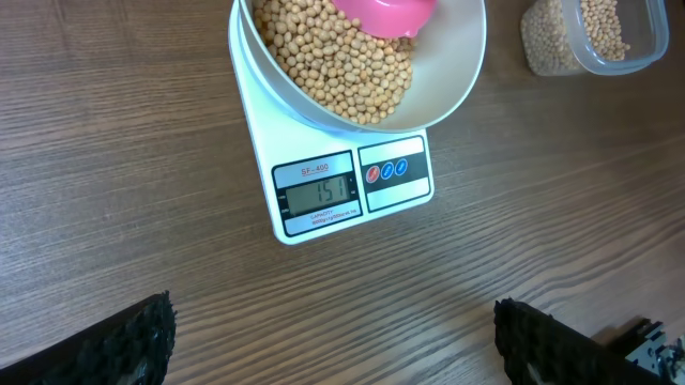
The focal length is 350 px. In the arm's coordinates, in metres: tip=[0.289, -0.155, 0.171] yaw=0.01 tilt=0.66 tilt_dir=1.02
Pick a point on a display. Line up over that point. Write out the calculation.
Display: at (313, 196)
Where the gripper would land: (250, 256)
Error right in the image ≈ 0.043 m
Error up in the image ≈ 0.047 m
Image right, in the arm's axes = (cos(yaw), sin(yaw)) = (cos(0.01), sin(0.01)) = (1.000, 0.010)
Image up, in the arm's axes = (-sin(yaw), cos(yaw)) = (-0.010, 1.000)
Move = error right × image right + error up × image up = 0.043 × (1.000, 0.010) + 0.047 × (-0.010, 1.000) = (0.043, 0.047) m
New position = tip + move = (0.289, -0.155) + (0.043, 0.047) = (0.332, -0.108) m
Length of the move = √(0.043² + 0.047²) = 0.064 m
Lined up to begin with (within 0.02 m)? 0.064 ≥ 0.02, so no
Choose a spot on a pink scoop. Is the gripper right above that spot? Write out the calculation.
Pink scoop: at (391, 17)
Where the gripper would land: (250, 256)
Error right in the image ≈ 0.078 m
Error up in the image ≈ 0.166 m
Image right, in the arm's axes = (cos(yaw), sin(yaw)) = (cos(0.01), sin(0.01)) = (1.000, 0.010)
Image up, in the arm's axes = (-sin(yaw), cos(yaw)) = (-0.010, 1.000)
Move = error right × image right + error up × image up = 0.078 × (1.000, 0.010) + 0.166 × (-0.010, 1.000) = (0.076, 0.167) m
New position = tip + move = (0.289, -0.155) + (0.076, 0.167) = (0.365, 0.012) m
Length of the move = √(0.076² + 0.167²) = 0.183 m
Lined up (within 0.02 m)? 0.183 ≥ 0.02, so no
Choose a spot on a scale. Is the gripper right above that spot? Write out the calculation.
Scale: at (344, 176)
Where the gripper would land: (250, 256)
Error right in the image ≈ 0.069 m
Error up in the image ≈ 0.062 m
Image right, in the arm's axes = (cos(yaw), sin(yaw)) = (cos(0.01), sin(0.01)) = (1.000, 0.010)
Image up, in the arm's axes = (-sin(yaw), cos(yaw)) = (-0.010, 1.000)
Move = error right × image right + error up × image up = 0.069 × (1.000, 0.010) + 0.062 × (-0.010, 1.000) = (0.068, 0.063) m
New position = tip + move = (0.289, -0.155) + (0.068, 0.063) = (0.357, -0.092) m
Length of the move = √(0.068² + 0.063²) = 0.093 m
Lined up (within 0.02 m)? 0.093 ≥ 0.02, so no
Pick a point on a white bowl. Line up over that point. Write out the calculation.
White bowl: at (451, 49)
Where the gripper would land: (250, 256)
Error right in the image ≈ 0.128 m
Error up in the image ≈ 0.154 m
Image right, in the arm's axes = (cos(yaw), sin(yaw)) = (cos(0.01), sin(0.01)) = (1.000, 0.010)
Image up, in the arm's axes = (-sin(yaw), cos(yaw)) = (-0.010, 1.000)
Move = error right × image right + error up × image up = 0.128 × (1.000, 0.010) + 0.154 × (-0.010, 1.000) = (0.126, 0.155) m
New position = tip + move = (0.289, -0.155) + (0.126, 0.155) = (0.415, 0.000) m
Length of the move = √(0.126² + 0.155²) = 0.200 m
Lined up to begin with (within 0.02 m)? 0.200 ≥ 0.02, so no
